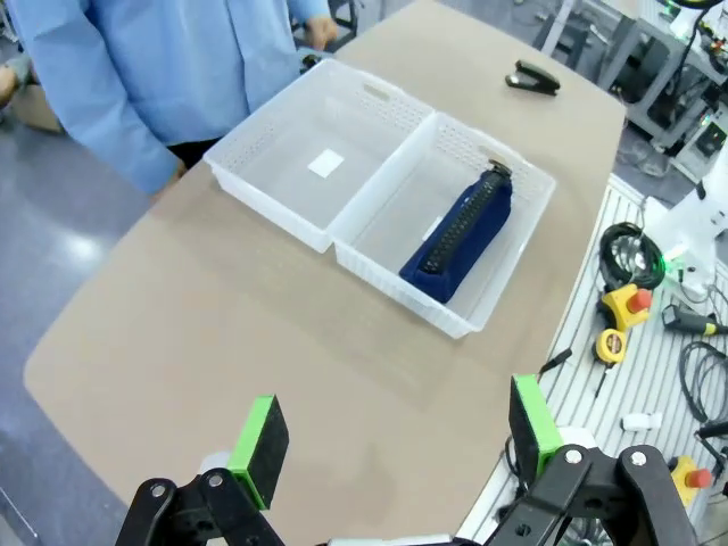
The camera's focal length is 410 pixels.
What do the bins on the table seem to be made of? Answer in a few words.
Translucent white plastic

The surface at [623, 190] is it farther from camera than the surface at [206, 231]?
Yes

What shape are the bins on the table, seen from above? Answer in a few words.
Rectangular with rounded corners

Which of the surface at [482, 42] and the tabletop near [205, 330] is at the front, depth-wise?
The tabletop near [205, 330]

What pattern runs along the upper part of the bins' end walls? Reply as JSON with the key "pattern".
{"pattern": "rows of small holes"}

Where along the depth axis is the surface at [621, 152], counting from the camera?
About 77.5 inches

